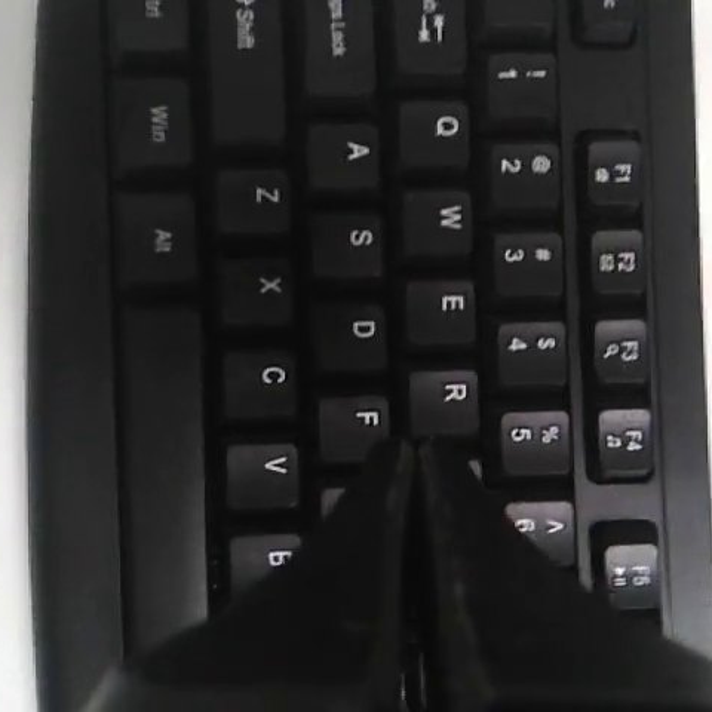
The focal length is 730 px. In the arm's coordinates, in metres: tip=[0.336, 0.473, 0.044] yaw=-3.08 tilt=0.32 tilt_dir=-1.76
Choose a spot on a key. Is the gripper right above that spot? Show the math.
Key: at (246, 36)
Spot straight below the gripper: (398, 482)
Error right in the picture ≈ -0.032 m
Error up in the picture ≈ 0.090 m
Picture right, in the arm's axes = (cos(yaw), sin(yaw)) = (cos(-3.08), sin(-3.08)) = (-0.998, -0.062)
Picture up, in the arm's axes = (-sin(yaw), cos(yaw)) = (0.062, -0.998)
Move = error right × picture right + error up × picture up = -0.032 × (-0.998, -0.062) + 0.090 × (0.062, -0.998) = (0.038, -0.088) m
Target = tip + move = (0.336, 0.473) + (0.038, -0.088) = (0.374, 0.385) m
Distance to move = √(0.038² + (-0.088)²) = 0.096 m
Lined up (within 0.02 m)? 0.096 ≥ 0.02, so no
